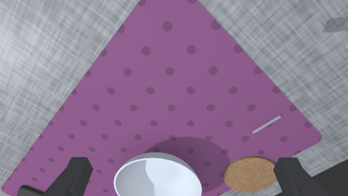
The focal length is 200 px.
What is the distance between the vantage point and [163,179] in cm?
36.5

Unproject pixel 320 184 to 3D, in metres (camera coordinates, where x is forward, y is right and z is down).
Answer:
(0.607, 0.448, 0.265)

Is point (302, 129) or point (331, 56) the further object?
point (302, 129)

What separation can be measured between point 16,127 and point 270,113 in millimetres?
412

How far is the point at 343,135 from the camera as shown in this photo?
0.984 feet

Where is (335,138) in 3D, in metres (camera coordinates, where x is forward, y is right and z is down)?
(0.304, 0.247, 0.062)

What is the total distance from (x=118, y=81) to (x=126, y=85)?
0.013 metres

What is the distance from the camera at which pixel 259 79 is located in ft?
0.859

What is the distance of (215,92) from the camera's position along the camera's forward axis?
0.901 feet

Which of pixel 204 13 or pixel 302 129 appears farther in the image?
pixel 302 129

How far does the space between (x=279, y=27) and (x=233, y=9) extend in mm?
59

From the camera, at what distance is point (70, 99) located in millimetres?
293

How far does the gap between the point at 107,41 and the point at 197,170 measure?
260 millimetres

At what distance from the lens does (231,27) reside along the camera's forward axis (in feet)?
0.761

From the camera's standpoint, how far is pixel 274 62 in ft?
0.821

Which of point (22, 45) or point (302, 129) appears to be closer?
point (22, 45)

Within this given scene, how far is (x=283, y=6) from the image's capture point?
218 millimetres
